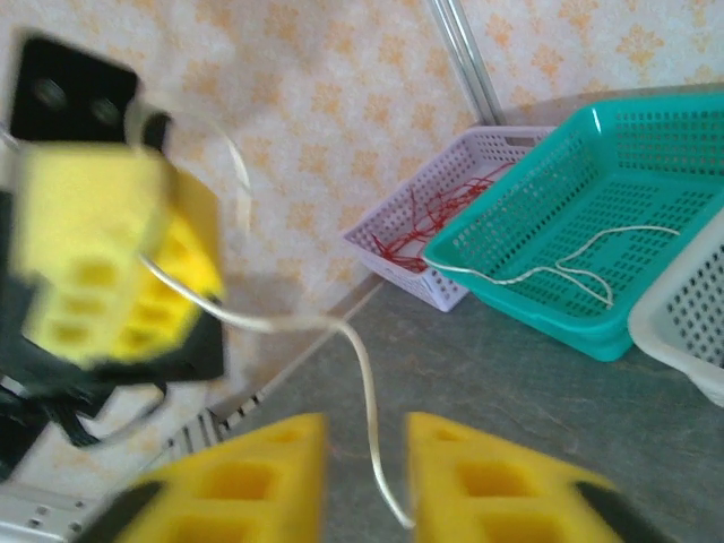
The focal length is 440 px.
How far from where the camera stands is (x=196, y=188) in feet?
0.38

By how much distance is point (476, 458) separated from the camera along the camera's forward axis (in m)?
0.07

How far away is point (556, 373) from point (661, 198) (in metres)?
0.28

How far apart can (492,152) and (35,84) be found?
76.3cm

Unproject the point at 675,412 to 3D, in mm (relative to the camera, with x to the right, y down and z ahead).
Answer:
(265, 124, 375)

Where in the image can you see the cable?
(362, 352)

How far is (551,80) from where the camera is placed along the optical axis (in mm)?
692

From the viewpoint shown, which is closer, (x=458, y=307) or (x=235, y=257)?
(x=458, y=307)

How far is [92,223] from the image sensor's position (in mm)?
99

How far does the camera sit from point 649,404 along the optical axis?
0.39m

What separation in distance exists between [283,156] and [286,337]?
0.31 m

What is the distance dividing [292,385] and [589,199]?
513 millimetres

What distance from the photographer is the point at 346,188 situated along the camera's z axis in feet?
2.48

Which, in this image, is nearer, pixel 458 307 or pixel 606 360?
pixel 606 360

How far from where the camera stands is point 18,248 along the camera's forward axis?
0.10 metres

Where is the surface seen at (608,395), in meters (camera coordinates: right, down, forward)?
(0.228, 0.120, 0.414)

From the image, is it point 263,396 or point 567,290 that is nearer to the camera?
point 567,290

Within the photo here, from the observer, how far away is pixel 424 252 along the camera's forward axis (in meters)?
0.55
